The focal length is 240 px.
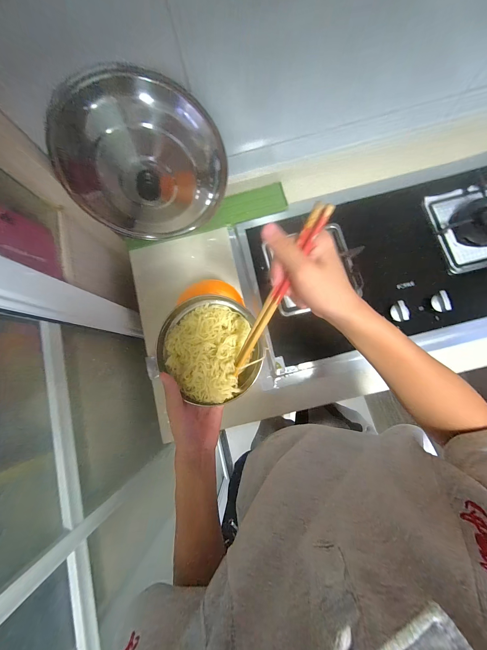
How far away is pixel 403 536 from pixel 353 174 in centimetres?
75.0

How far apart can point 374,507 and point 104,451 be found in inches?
19.03

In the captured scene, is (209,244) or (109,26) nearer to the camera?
(109,26)

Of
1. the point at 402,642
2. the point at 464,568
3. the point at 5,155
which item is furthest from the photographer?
the point at 5,155

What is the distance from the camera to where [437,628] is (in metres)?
0.137

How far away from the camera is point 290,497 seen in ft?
1.020

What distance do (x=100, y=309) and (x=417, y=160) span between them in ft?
2.918

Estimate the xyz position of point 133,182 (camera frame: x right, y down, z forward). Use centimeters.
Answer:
(-22.5, -29.1, 49.3)

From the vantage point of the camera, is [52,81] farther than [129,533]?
No

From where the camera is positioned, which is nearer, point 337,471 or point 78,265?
point 337,471

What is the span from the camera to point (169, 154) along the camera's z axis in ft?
1.652

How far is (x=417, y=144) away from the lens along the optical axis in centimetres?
62.8

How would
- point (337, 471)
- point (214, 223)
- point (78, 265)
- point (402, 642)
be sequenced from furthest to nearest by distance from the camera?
point (214, 223) > point (78, 265) > point (337, 471) > point (402, 642)

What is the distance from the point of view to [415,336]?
0.596 metres

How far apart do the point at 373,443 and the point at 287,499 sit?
0.526 ft

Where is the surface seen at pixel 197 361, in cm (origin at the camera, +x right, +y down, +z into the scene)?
(-6.1, 4.8, 32.1)

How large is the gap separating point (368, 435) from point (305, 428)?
0.103 metres

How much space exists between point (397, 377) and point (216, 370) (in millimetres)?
215

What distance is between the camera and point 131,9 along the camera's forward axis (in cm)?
39.1

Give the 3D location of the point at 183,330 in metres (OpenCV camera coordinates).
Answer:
(-0.085, 0.008, 0.341)

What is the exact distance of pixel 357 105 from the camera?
578 millimetres

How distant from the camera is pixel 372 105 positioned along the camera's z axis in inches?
22.72

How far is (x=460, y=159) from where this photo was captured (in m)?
0.649
